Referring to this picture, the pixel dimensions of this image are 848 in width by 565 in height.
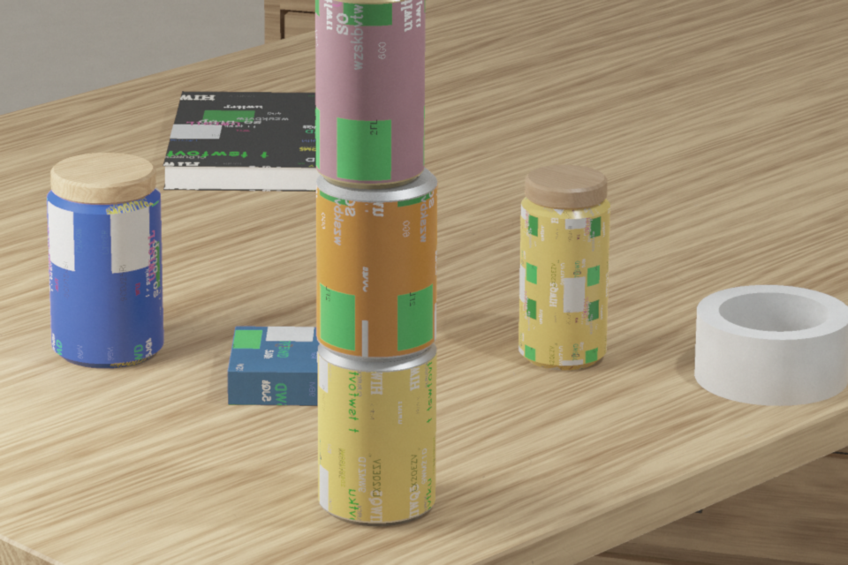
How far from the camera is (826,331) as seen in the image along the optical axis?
2.43m

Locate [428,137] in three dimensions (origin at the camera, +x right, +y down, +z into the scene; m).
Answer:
(0.004, -0.120, 2.979)

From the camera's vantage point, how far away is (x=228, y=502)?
7.469ft

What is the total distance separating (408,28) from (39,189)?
2.519 feet

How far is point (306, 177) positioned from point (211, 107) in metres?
0.17

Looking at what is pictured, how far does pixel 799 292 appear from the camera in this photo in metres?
2.50

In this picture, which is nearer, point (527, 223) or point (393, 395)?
point (393, 395)

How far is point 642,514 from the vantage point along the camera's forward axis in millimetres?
2298

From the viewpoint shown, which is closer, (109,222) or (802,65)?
(109,222)

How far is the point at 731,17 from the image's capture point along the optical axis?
3320 mm

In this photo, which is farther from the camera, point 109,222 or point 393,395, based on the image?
point 109,222

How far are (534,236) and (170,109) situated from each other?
26.14 inches

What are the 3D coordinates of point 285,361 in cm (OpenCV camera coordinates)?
(-9.4, 5.3, 243.6)

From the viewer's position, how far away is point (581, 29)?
10.757 ft

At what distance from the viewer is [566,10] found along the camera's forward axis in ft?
10.95

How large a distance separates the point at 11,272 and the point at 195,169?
0.23 meters

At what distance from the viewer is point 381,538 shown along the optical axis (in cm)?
222.6
